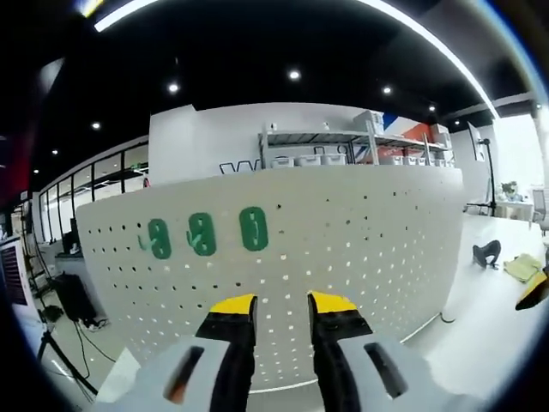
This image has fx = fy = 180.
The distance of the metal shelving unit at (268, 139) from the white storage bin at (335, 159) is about 0.88m.
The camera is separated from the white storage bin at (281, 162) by 2.05m.
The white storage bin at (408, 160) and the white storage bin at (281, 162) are 2.18m apart.
